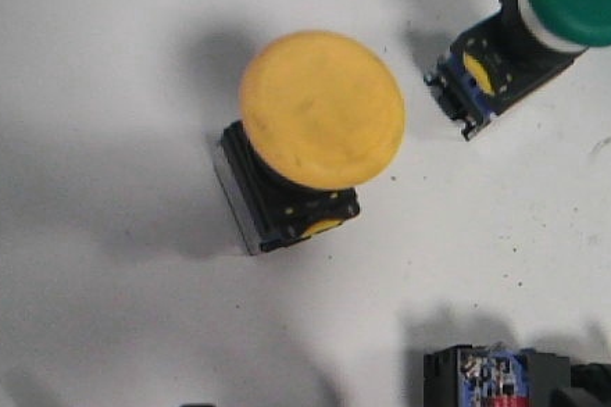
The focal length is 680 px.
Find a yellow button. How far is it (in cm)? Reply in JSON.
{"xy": [322, 103], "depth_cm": 15.3}
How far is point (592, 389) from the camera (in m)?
0.217
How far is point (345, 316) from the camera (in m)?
0.227
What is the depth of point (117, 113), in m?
0.218
